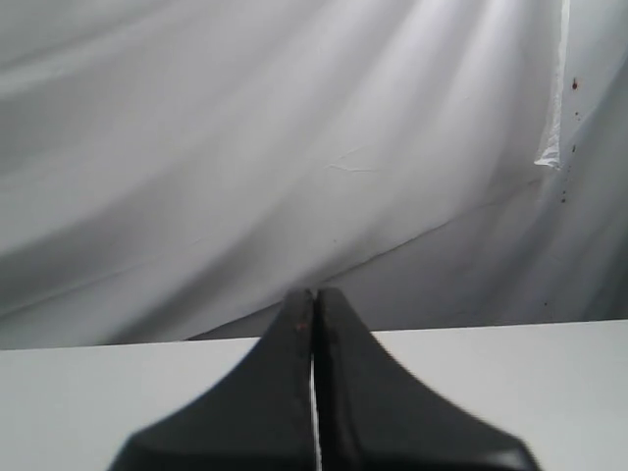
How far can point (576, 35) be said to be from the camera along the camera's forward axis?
0.98 metres

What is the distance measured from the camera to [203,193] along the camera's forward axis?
0.92 meters

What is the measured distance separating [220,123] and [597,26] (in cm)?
77.8

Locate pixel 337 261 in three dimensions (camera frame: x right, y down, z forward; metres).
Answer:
(0.052, 0.100, 1.011)

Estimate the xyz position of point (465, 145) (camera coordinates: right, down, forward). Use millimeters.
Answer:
(315, -140, 997)

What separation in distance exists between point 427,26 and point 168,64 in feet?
1.59

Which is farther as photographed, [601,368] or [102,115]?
[102,115]

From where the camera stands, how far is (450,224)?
3.414 ft

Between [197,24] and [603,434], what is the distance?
2.748ft

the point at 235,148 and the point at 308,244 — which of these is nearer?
the point at 235,148

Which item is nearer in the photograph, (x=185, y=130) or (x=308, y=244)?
(x=185, y=130)

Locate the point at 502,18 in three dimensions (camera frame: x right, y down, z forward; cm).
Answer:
(36.9, -37.9, 94.5)

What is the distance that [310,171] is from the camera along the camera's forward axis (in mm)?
950

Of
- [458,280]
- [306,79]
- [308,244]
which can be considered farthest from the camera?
[458,280]

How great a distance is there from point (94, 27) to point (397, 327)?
32.95 inches

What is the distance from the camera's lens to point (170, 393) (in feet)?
2.02

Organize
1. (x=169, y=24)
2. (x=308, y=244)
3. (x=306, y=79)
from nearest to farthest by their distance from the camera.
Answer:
1. (x=169, y=24)
2. (x=306, y=79)
3. (x=308, y=244)

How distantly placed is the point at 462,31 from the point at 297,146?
0.39 metres

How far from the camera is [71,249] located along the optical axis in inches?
35.36

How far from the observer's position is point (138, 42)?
0.84 m

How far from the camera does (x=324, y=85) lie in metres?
0.91

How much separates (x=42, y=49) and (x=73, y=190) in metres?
0.24

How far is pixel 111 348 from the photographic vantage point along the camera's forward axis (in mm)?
718
